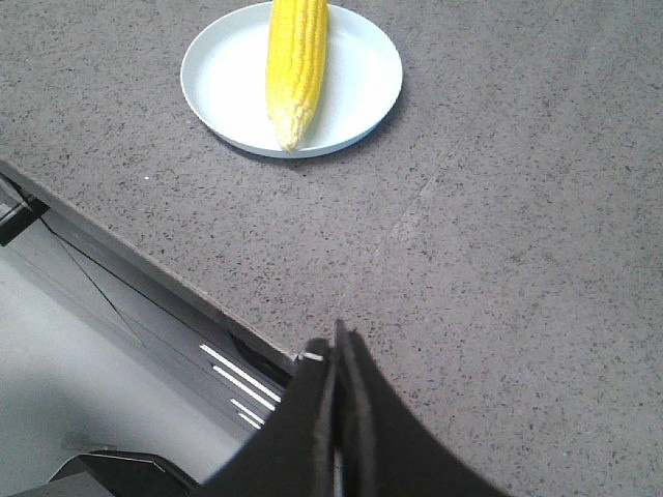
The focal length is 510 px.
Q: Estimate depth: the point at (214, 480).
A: 65 mm.
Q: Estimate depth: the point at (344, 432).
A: 92 mm.
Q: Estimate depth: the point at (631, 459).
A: 292 mm.
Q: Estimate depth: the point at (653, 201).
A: 390 mm.
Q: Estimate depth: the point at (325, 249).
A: 360 mm.
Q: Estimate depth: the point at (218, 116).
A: 418 mm.
